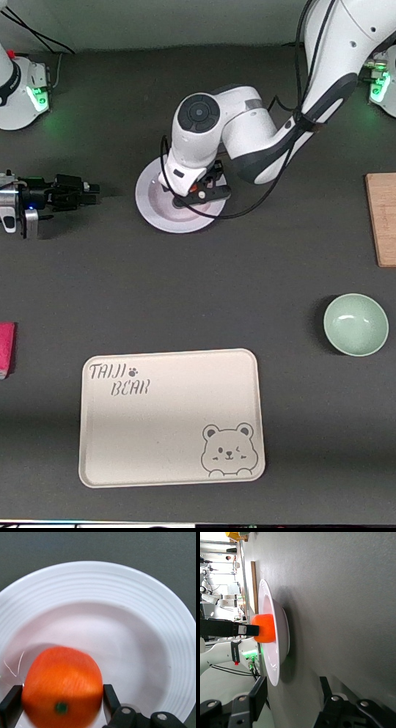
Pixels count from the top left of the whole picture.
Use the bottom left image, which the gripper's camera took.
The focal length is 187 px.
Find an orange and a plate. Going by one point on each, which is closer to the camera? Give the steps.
Orange: at (61, 695), depth: about 12.9 cm
Plate: at (160, 613), depth: about 15.4 cm
Comparison: 12.9 < 15.4
Closer to the camera: orange
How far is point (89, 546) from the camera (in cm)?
15.8
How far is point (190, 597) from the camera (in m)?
0.178
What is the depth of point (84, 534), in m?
0.155
